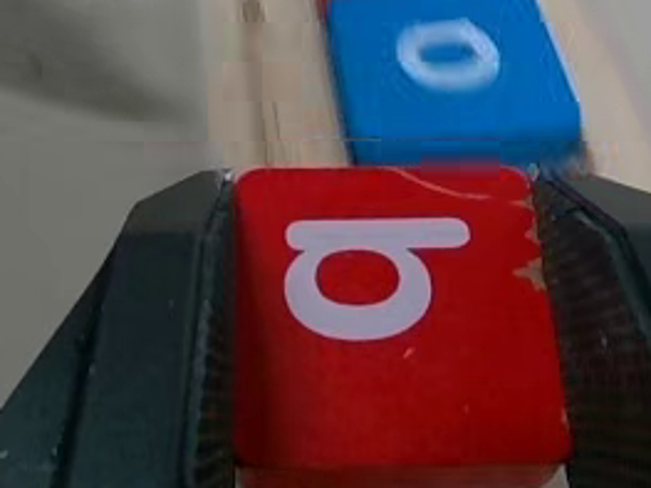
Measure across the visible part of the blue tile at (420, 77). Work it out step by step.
Actual size ≈ 3.2 cm
Edges: (336, 83), (563, 67)
Apparent size = √((563 − 336)² + (83 − 67)²) = 228 px
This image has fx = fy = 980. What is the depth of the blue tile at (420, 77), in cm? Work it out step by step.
Distance from the camera = focal length × actual size ÷ apparent size = 980 × 3.2 ÷ 228 = 13.8 cm
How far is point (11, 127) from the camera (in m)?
0.142
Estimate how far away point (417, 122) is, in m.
0.128
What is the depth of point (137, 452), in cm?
6.0
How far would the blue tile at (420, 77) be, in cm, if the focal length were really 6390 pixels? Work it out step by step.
Distance from the camera = focal length × actual size ÷ apparent size = 6390 × 3.2 ÷ 228 = 89.7 cm
